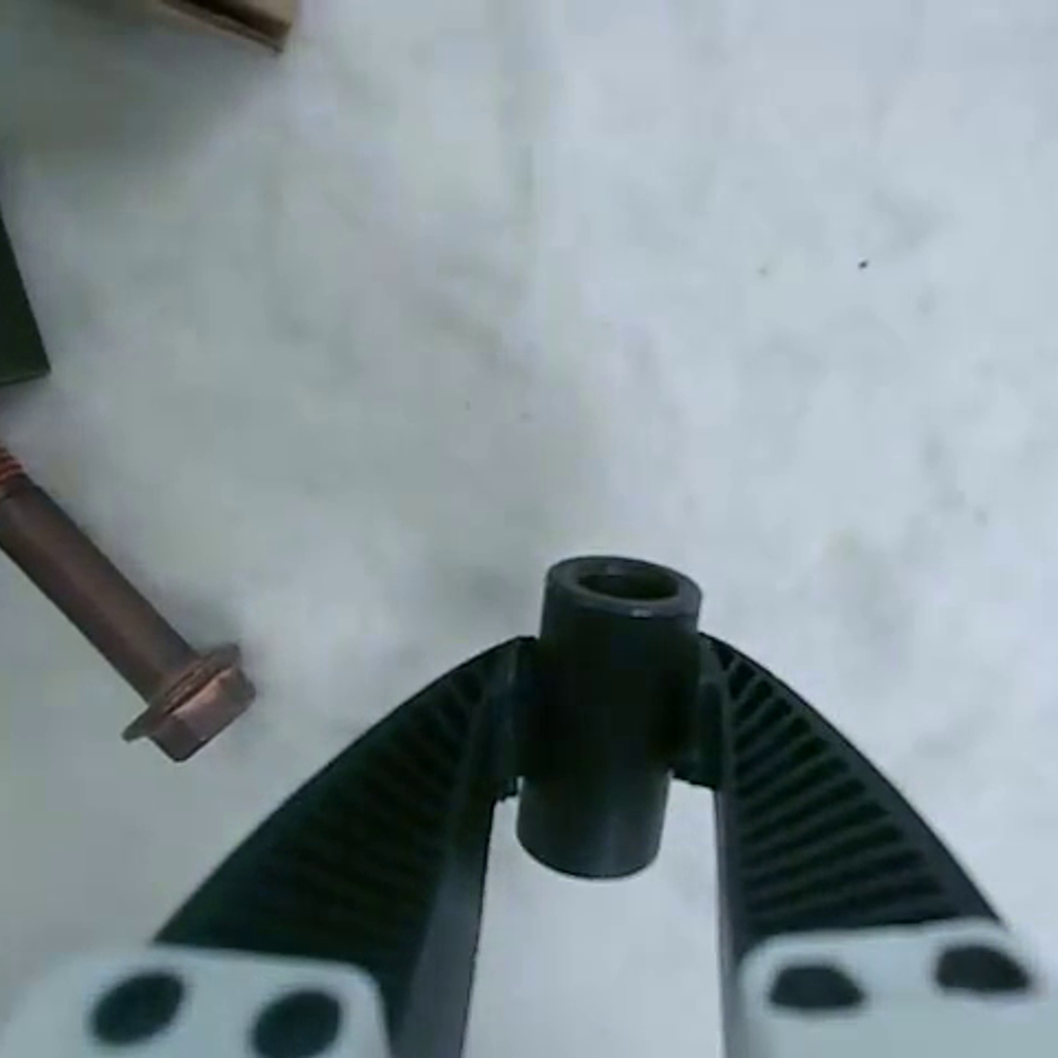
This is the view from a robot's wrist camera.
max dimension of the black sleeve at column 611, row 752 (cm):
4
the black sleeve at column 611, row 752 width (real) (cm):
2
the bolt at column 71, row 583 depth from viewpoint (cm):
14
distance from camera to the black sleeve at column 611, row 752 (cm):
12
